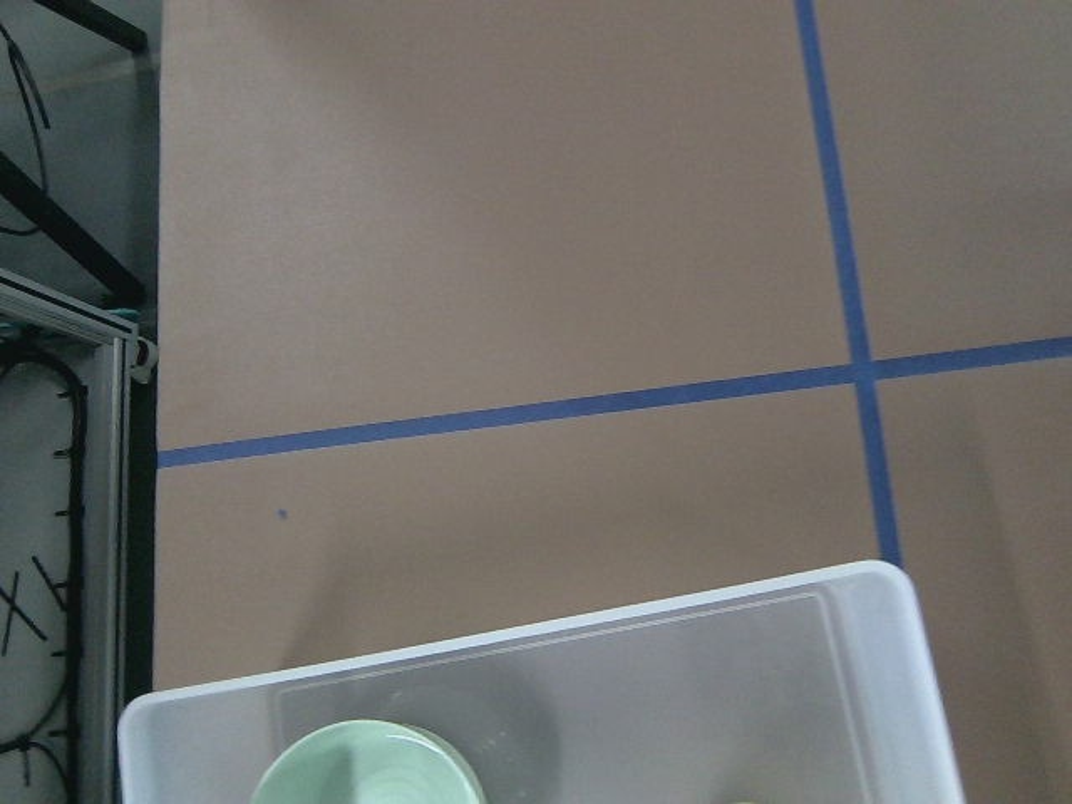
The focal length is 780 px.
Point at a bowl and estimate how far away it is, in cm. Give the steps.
Position in the image: (360, 769)
Endpoints: (275, 762), (466, 762)
Size in the image = 466 - 275 = 191 px
True size ≈ 9.2 cm
Distance = focal length * true size / size in the image = 780 * 9.2 / 191 = 37.6 cm
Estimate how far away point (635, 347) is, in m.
0.419
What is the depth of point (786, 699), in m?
0.377
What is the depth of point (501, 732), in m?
0.392
